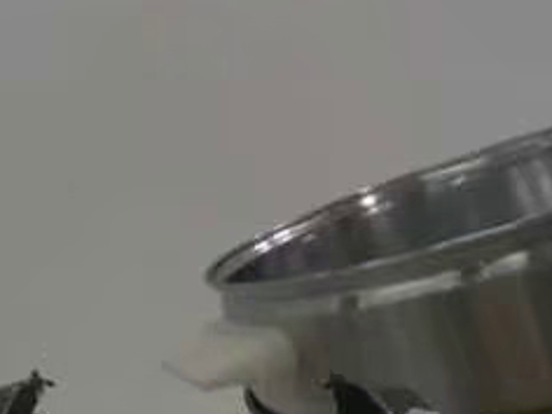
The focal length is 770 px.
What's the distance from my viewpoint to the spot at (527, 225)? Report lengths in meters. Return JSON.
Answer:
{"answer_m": 0.290}
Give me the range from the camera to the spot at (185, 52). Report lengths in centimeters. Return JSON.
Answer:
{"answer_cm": 72.9}
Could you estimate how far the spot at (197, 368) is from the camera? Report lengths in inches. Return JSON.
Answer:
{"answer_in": 13.8}
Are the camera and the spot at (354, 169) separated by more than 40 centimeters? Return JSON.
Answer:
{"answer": true}
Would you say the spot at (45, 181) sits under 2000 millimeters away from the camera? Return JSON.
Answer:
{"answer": true}
